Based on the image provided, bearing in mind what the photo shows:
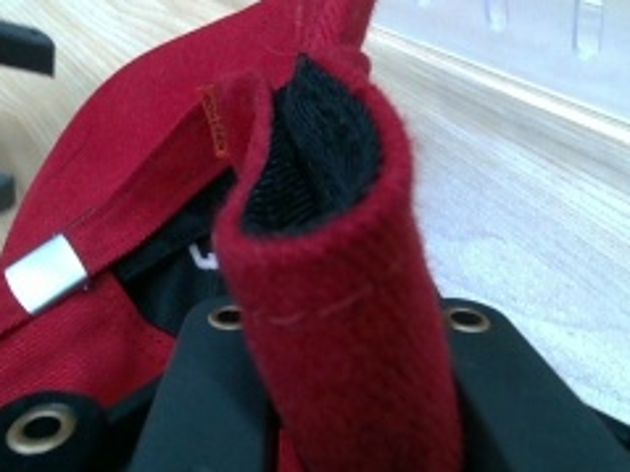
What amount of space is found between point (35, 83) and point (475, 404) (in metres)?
0.372

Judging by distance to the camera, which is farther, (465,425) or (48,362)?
(48,362)

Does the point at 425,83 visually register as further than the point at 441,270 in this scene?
Yes

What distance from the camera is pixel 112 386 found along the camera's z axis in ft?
0.649

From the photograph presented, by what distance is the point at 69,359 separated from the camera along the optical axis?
0.200m

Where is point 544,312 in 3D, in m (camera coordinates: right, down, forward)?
(0.077, 0.026, 0.202)

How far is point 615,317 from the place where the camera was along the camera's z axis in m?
0.196

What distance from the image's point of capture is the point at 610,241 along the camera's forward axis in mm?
212

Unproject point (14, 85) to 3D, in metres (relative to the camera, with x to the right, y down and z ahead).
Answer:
(-0.199, -0.099, 0.359)

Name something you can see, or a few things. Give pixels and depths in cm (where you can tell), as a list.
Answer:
- clear slotted plastic rack (610, 11)
- metal strap buckle (43, 275): 20.8 cm

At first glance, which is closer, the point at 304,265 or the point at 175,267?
the point at 304,265

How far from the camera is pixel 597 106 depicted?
0.243m

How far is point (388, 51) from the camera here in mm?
294

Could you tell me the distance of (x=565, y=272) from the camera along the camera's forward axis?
0.684 ft

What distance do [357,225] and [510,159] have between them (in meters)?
0.211

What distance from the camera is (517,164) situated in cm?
23.8

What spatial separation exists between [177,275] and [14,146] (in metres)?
0.174

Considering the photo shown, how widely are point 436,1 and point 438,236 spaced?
0.114 meters
